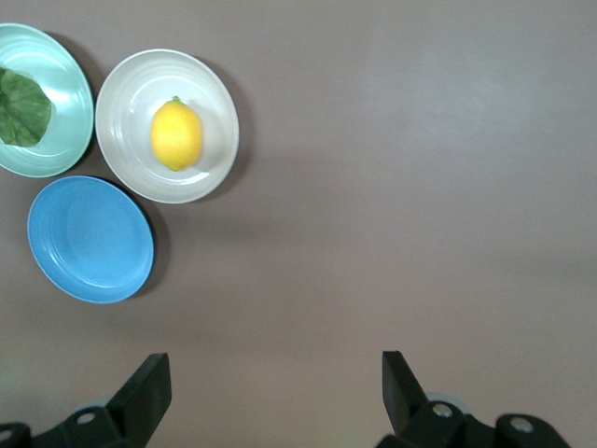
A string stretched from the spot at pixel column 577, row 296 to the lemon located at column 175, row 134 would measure 57.9 cm.
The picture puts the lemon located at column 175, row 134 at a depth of 44.3 cm.
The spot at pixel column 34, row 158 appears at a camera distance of 52.7 cm.
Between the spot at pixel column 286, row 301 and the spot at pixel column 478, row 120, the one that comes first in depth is the spot at pixel column 478, row 120.
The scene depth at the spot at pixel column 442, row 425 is 9.7 cm.
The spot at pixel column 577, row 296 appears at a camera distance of 49.4 cm.
